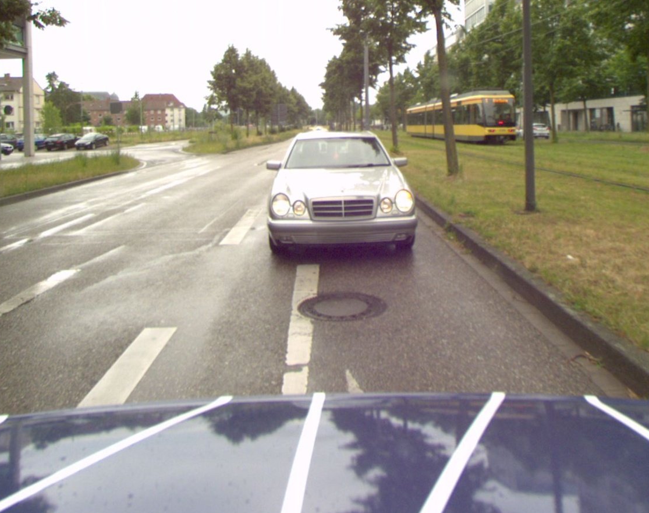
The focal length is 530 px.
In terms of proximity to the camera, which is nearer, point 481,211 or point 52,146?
point 481,211

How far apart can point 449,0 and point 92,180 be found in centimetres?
1234

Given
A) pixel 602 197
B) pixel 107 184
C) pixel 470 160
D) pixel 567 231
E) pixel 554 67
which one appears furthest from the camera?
pixel 554 67

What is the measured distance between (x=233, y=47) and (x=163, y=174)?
113ft

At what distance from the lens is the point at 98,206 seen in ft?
38.9

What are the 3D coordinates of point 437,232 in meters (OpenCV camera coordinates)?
(1.67, -0.39, 7.96)

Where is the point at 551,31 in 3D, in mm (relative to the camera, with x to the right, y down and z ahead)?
(13866, -13480, 30052)

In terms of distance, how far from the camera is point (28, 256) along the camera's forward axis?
24.5 ft

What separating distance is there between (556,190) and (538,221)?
4.52 m

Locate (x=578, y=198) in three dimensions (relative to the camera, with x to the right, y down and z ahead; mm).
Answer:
(5013, -1171, 10497)

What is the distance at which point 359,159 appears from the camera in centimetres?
846

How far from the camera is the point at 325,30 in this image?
72.0 feet

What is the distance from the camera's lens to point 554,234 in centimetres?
701

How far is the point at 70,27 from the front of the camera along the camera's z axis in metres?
14.4

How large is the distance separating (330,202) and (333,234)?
0.42 metres

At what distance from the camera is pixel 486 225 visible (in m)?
7.74

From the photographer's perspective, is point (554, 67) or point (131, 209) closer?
point (131, 209)

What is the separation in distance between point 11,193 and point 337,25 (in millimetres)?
15431

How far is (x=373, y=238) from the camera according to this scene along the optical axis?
633cm

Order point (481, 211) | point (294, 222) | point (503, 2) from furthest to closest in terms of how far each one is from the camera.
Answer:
point (503, 2) > point (481, 211) > point (294, 222)

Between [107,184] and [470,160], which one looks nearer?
[107,184]

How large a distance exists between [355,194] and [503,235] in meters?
2.04

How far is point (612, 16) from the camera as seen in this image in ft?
72.6
